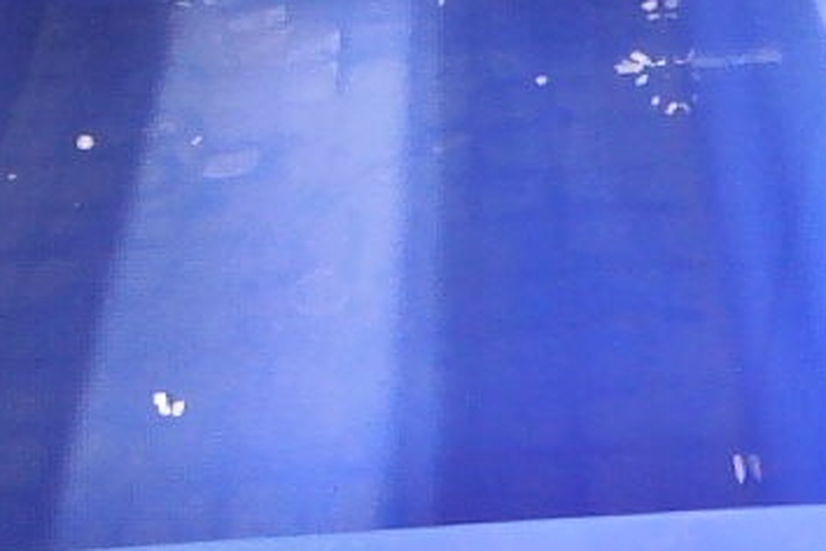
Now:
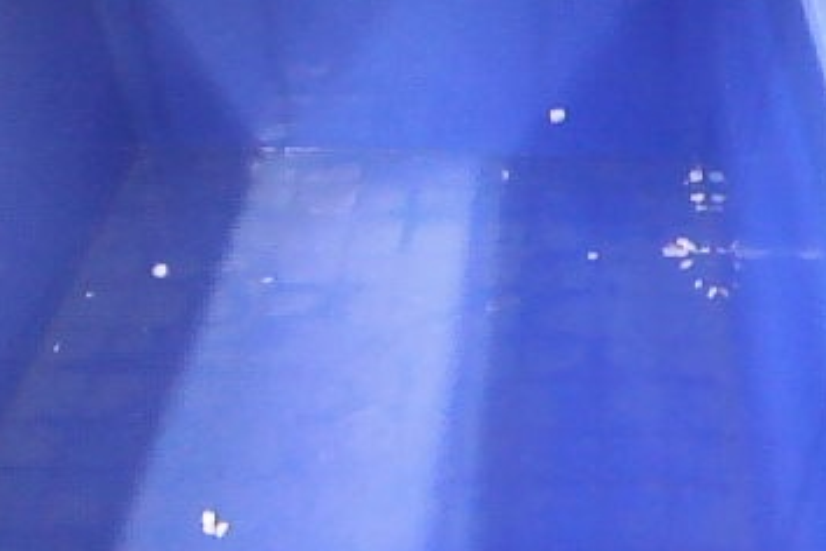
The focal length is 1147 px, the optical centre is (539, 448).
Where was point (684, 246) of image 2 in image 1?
[639, 60]
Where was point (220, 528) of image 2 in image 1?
[176, 409]
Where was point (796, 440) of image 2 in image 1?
[765, 257]
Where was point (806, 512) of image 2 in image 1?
[779, 333]
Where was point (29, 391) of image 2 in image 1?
out of view
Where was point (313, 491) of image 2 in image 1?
[270, 361]
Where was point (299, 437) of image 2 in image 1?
[250, 307]
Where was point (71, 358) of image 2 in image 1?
[1, 245]
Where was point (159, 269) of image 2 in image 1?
[84, 141]
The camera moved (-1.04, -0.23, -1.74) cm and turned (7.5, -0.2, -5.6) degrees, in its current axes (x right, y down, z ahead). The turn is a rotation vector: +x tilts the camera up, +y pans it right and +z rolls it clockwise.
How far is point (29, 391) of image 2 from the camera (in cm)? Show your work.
Same point in image 1: out of view, so can't triangulate
Depth ≈ 50.1 cm
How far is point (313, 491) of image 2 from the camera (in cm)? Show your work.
Same point in image 1: (270, 361)
Lens distortion: small
Without the rotation = (270, 361) rotated by (-7.5, 0.2, 5.6) degrees = (277, 486)
Disparity in x = 277 - 313 = -36 px
Pixels from centre = 277 - 539 = -262 px
Depth = (focal length · move right - pixels from centre · move ahead) / disparity = (1147 · (-1.04) - (-262) · (-1.74)) / (-36) = (-1192.88 - 455.88) / (-36) = -1648.76 / (-36) = 45.8 cm
